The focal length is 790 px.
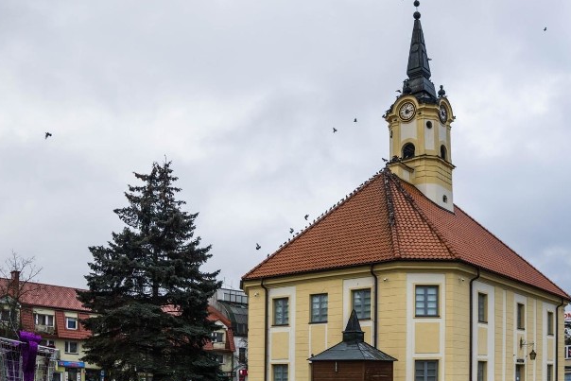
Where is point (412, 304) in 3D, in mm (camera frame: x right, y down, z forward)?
(5360, 4823, 33132)

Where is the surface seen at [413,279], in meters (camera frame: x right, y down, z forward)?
(5.43, 3.76, 33.31)

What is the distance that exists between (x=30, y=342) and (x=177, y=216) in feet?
39.5

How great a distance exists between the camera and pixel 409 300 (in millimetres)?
33109

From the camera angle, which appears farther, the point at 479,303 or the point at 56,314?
the point at 56,314

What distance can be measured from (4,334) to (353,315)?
35.5m

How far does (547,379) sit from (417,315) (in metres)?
15.1

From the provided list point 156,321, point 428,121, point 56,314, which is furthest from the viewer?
point 56,314

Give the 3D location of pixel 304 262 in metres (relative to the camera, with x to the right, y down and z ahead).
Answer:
(0.91, 3.36, 36.99)

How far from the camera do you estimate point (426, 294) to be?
33366 millimetres

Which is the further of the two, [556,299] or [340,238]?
[556,299]

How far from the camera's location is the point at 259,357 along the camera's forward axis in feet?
123

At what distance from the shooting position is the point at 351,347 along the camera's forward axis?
26688mm

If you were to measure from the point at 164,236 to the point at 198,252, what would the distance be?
1592 mm

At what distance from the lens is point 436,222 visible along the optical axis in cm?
3711

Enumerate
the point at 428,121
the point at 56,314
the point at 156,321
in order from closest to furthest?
the point at 156,321 < the point at 428,121 < the point at 56,314

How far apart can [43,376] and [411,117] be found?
42.5 m

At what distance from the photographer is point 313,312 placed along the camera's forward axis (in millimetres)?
36087

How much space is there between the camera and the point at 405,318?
32915 millimetres

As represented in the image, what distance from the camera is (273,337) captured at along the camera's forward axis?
37.3 metres

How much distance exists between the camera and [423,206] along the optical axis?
127 feet

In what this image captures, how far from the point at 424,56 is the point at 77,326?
163 ft
